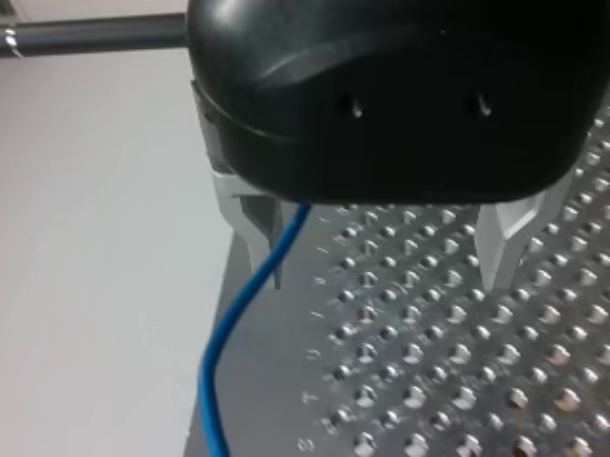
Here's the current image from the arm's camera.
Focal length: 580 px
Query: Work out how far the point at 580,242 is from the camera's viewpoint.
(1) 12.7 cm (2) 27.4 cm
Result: 2
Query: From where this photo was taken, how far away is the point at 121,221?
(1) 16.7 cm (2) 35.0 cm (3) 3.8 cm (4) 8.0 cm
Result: 2
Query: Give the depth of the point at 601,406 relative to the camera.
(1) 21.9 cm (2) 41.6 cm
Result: 1
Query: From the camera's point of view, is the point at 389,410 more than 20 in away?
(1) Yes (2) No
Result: 2
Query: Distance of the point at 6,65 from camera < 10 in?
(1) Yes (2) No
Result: 2
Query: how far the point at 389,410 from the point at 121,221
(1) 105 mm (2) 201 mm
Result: 2
